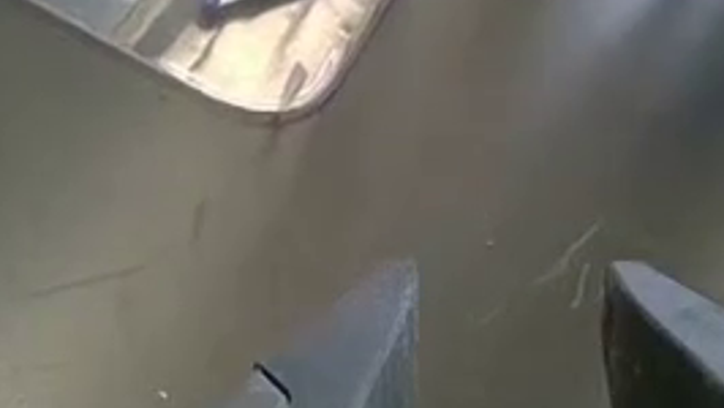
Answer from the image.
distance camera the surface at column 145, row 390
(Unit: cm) 20.3 cm.
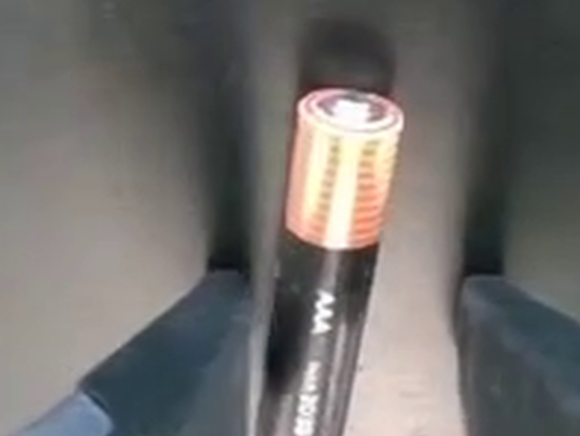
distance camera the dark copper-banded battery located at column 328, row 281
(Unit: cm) 9.5 cm.
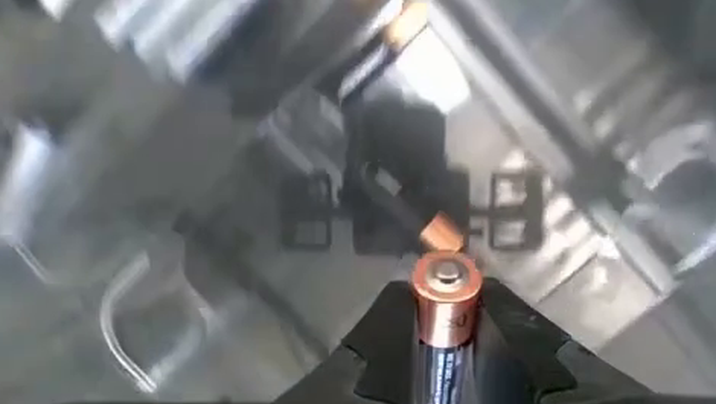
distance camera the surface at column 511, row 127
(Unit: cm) 17.9 cm.
